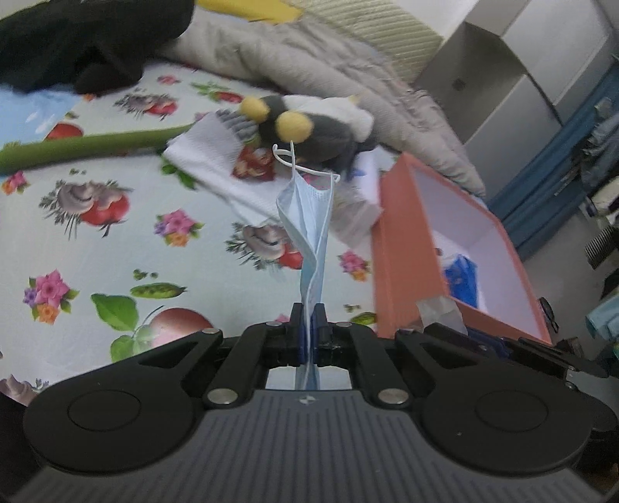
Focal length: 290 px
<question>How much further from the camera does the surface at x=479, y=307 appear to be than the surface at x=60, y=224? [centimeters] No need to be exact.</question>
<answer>29 cm.</answer>
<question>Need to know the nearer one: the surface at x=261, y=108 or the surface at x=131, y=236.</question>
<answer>The closer one is the surface at x=131, y=236.</answer>
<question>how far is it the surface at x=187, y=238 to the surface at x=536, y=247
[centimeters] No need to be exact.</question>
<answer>Looks like 262 cm.</answer>
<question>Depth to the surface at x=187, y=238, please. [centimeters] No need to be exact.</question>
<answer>I'd estimate 32 cm.</answer>
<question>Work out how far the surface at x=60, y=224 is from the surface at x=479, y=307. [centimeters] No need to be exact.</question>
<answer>About 72 cm apart.</answer>
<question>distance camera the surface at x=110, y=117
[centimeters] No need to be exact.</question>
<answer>The surface at x=110, y=117 sits about 37 cm away.</answer>
